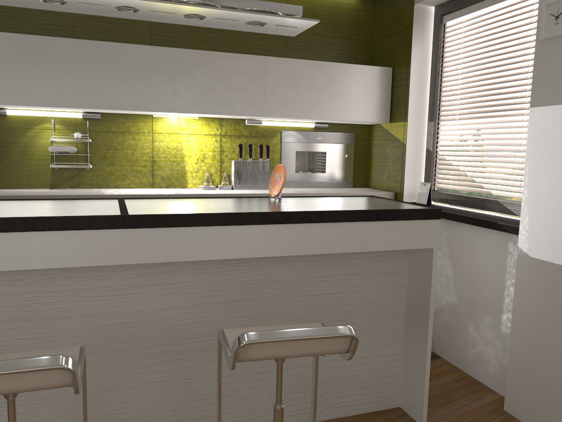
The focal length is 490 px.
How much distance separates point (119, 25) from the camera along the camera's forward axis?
136 inches

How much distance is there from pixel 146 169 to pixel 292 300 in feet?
5.91

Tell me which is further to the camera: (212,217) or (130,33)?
(130,33)

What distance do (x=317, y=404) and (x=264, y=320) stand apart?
0.57m

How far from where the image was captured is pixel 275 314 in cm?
238

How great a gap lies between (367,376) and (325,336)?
1.27 m

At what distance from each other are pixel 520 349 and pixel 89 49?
310 centimetres

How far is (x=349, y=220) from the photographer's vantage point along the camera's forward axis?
221cm

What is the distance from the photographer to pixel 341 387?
2557 millimetres

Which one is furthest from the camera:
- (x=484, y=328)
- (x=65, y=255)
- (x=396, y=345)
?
(x=484, y=328)

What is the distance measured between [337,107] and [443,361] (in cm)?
198

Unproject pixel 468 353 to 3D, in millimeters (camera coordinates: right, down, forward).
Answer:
(1201, 909, 3118)

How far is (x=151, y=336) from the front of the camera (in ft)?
7.18

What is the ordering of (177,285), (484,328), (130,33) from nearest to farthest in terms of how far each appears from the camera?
1. (177,285)
2. (484,328)
3. (130,33)

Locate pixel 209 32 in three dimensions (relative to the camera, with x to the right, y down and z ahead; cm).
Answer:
(-54, -135, 367)

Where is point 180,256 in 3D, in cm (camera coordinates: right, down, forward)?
(-41, 19, 198)

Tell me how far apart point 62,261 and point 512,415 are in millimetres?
2412

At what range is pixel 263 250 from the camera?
82.6 inches

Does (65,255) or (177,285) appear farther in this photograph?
(177,285)

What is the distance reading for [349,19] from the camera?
159 inches

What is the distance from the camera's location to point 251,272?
231cm

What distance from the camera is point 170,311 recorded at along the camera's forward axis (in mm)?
2204

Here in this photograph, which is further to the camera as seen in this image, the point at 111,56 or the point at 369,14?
the point at 369,14
